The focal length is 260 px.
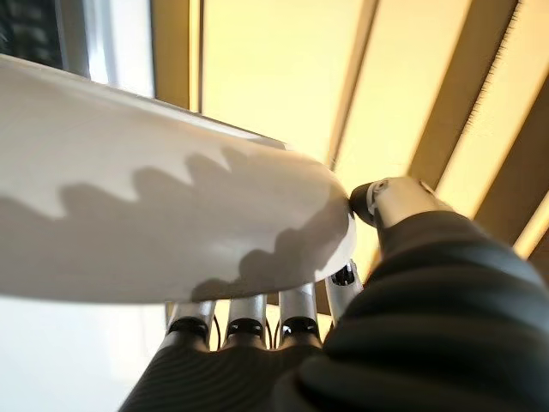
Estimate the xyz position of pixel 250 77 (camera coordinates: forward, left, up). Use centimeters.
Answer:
(39.0, 3.4, 19.6)

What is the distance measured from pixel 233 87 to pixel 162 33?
111 millimetres

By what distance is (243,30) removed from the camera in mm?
364

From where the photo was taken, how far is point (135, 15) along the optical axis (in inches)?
11.93

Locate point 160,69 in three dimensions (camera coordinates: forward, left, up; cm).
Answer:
(36.4, 15.5, 19.4)

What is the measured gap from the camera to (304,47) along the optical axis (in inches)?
14.30

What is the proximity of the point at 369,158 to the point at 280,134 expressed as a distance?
0.502 feet

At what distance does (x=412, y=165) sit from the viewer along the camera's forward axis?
429mm

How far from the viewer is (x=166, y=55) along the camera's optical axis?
36.5cm

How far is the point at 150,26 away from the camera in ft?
1.077

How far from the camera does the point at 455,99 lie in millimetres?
377

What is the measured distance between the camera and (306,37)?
0.357 m

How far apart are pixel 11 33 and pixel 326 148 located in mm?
380

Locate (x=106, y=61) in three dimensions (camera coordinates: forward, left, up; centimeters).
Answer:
(28.7, 18.2, 16.2)

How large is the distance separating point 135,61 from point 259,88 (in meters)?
0.165

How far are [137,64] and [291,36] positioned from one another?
203mm

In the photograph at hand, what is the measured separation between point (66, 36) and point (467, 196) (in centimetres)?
56.5

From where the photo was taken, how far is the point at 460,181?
16.79 inches
